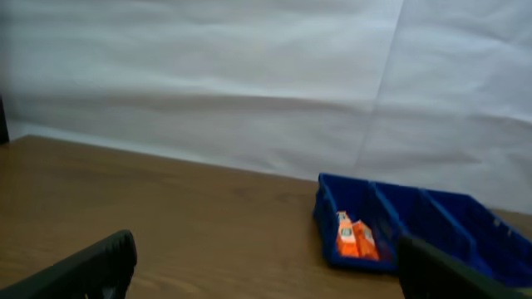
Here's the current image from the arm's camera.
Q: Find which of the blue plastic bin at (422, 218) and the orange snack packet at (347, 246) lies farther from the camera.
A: the blue plastic bin
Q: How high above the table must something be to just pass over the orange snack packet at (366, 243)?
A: 4 cm
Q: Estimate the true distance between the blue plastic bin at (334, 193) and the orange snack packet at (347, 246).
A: 12 cm
